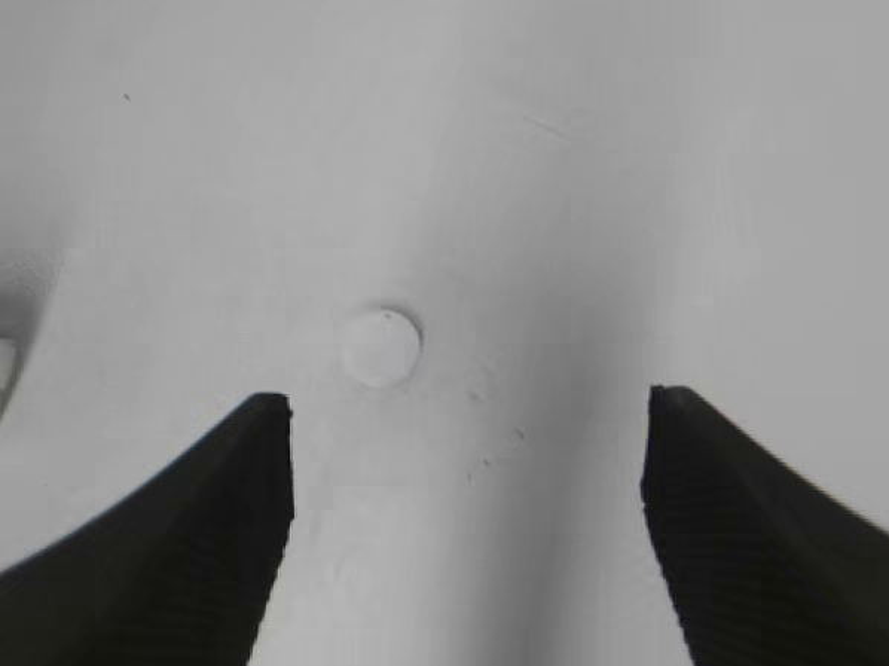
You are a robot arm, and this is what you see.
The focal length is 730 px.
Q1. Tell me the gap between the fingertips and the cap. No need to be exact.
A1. 24 cm

